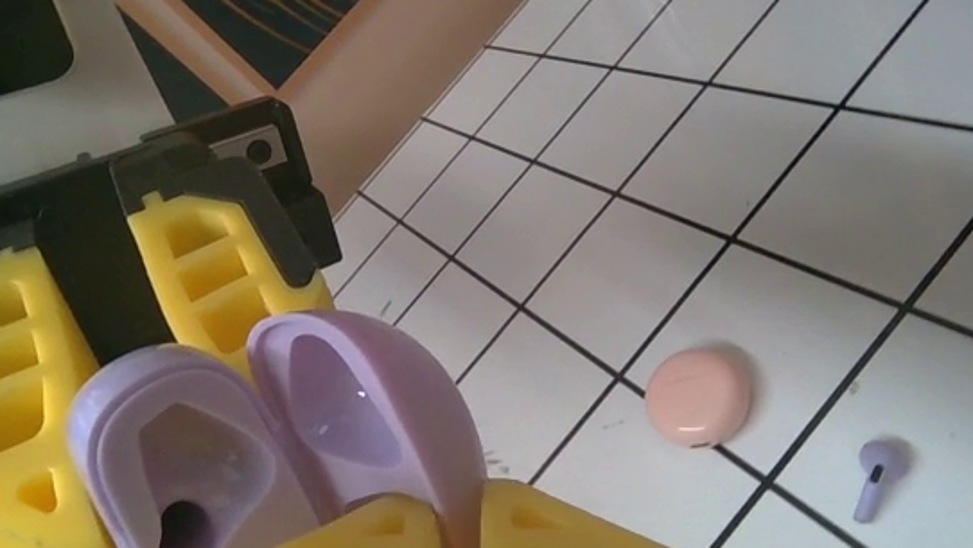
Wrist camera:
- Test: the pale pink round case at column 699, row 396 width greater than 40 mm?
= Yes.
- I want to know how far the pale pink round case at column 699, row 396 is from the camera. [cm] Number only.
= 33.5
